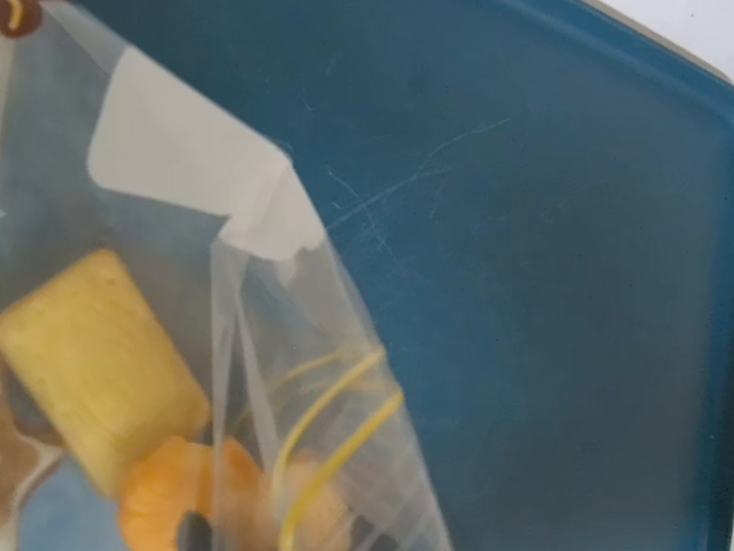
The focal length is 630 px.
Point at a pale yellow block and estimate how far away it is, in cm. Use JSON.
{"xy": [88, 350], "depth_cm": 15.3}
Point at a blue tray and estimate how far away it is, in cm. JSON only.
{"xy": [533, 170], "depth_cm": 26.2}
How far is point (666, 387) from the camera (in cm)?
31.9
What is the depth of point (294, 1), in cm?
20.3
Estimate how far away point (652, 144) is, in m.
0.304
